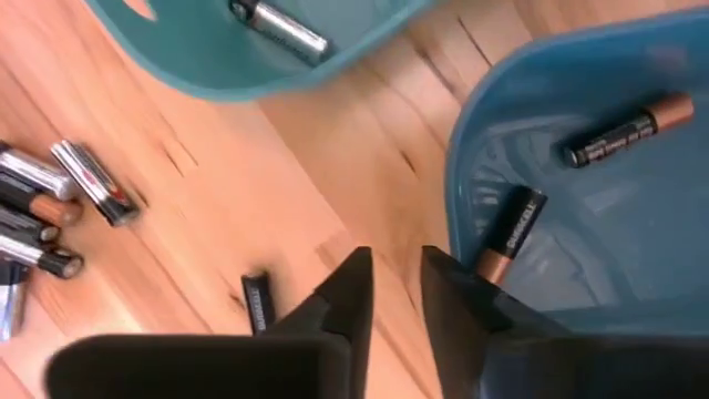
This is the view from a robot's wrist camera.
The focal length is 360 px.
**Question:** Depth reading at the darker blue bin at x=620, y=222? In inches, please. Round it. Tell me briefly.
**Answer:** Depth: 7 in.

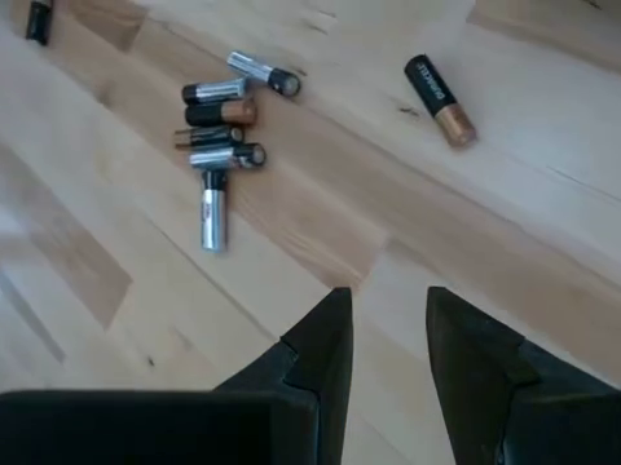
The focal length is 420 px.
**Question:** Depth reading at point x=175, y=355? In inches, please. Round it. Tell me briefly.
**Answer:** Depth: 11 in.

